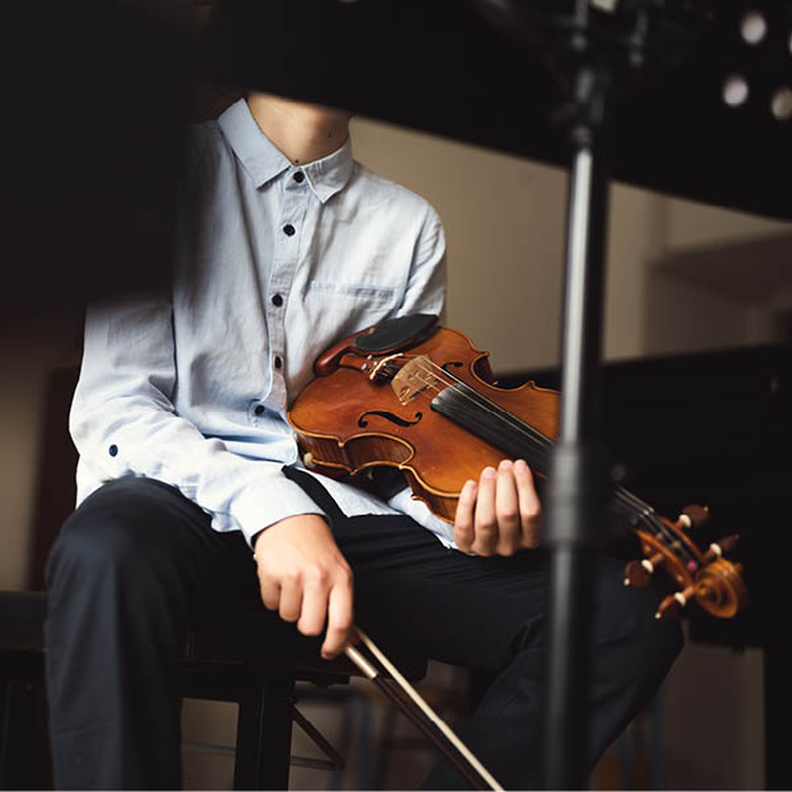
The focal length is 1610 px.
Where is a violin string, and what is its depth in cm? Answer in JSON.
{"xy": [545, 445], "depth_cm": 171.2}
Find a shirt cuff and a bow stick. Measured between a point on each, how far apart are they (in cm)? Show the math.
Shirt cuff: pixel (271, 506), depth: about 157.6 cm
Bow stick: pixel (420, 713), depth: about 155.5 cm
Gap in the image plane: about 24.7 cm
Depth gap = 157.6 - 155.5 = 2.1 cm
Straight-line distance = sqrt(gap in the image plane^2 + depth gap^2) = sqrt(24.7^2 + 2.1^2) = 24.8 cm
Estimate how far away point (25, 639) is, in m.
1.95
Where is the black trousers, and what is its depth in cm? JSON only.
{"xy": [399, 602], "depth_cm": 174.8}
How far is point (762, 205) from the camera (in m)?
1.46
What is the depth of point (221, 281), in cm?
181.2
